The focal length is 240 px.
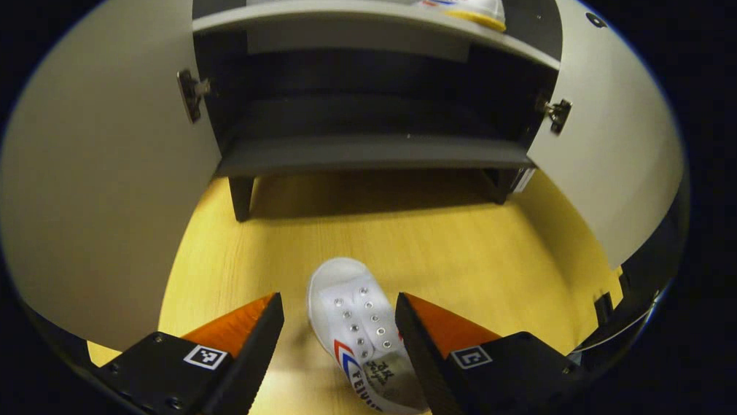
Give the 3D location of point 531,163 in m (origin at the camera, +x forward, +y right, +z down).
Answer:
(0.303, 0.265, -0.076)

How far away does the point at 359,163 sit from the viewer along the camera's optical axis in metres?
0.26

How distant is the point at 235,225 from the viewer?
309mm

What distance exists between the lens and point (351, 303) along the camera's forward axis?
0.22 m

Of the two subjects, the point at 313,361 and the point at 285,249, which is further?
the point at 285,249

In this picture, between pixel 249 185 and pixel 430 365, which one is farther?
pixel 249 185

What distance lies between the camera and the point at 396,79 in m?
0.51

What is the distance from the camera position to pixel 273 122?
0.33 m

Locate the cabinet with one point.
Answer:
(375, 152)

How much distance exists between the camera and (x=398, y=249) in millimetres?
319

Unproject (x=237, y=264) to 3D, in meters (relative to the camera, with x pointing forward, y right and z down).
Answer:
(0.264, -0.171, 0.087)

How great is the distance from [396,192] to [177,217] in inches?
13.03

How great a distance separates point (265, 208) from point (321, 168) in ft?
0.48

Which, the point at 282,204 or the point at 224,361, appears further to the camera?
the point at 282,204

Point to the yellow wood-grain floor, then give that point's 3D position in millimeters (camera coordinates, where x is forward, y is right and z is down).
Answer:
[457,243], at (338, 138, 62)

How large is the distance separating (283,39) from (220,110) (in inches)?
12.23

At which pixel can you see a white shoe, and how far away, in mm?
[363,334], 192 mm

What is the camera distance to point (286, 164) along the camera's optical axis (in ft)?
0.80

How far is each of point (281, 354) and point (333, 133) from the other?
1.067 ft

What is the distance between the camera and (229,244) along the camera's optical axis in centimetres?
28.3
